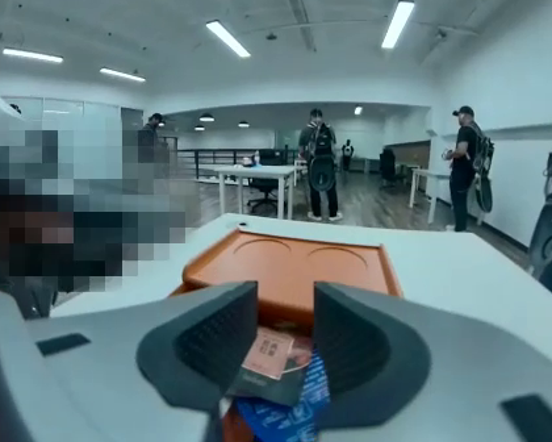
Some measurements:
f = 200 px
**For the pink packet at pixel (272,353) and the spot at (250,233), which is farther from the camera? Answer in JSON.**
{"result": "spot at (250,233)"}

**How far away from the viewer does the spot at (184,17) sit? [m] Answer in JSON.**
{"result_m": 2.287}

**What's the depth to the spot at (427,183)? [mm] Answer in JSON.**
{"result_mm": 3763}

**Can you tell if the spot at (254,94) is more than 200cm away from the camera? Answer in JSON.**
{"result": true}

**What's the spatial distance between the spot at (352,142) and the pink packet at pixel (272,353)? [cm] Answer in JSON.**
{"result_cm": 610.0}

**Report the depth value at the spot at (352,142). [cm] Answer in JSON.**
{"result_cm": 529.3}

